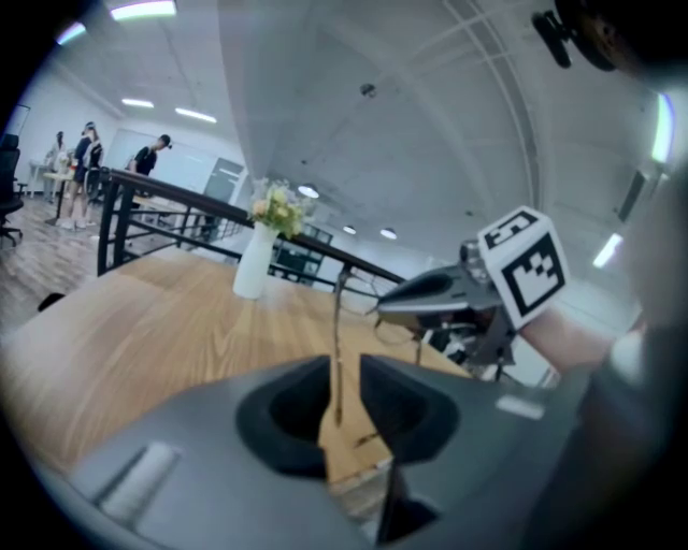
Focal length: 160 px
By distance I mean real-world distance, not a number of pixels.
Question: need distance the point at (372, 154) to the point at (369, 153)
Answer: 0.08 m

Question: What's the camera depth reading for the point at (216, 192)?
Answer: 3.48 m

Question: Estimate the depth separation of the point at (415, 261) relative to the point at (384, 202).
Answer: 1.12 m

